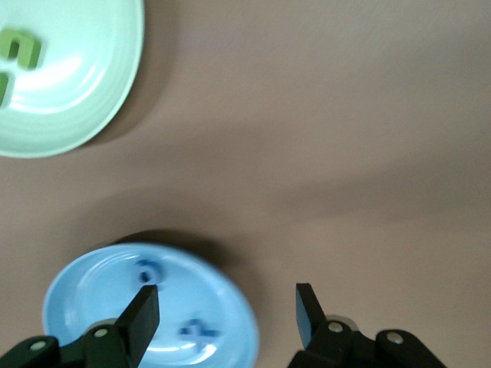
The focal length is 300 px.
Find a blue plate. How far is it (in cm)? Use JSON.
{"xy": [207, 330], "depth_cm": 28.0}
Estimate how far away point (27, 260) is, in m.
0.275
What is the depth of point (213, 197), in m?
0.246
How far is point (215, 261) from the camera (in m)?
0.266
